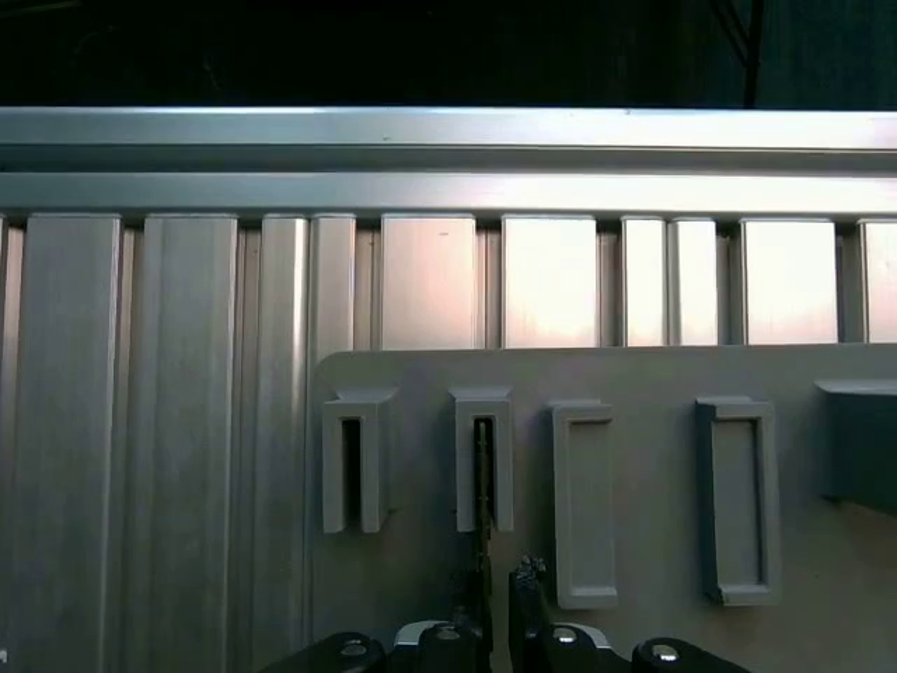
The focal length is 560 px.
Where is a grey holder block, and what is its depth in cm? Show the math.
Pixel: (736, 426)
Opposite edges: (736, 396), (742, 605)
Span in the image = √((742 - 736)² + (605 - 396)²) = 209 px
Real span ≈ 6.1 cm
Depth = focal length · real span / span in the image = 560 · 6.1 / 209 = 16.3 cm
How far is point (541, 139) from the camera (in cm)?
18.3
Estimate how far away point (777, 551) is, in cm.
16.0
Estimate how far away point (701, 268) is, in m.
0.183
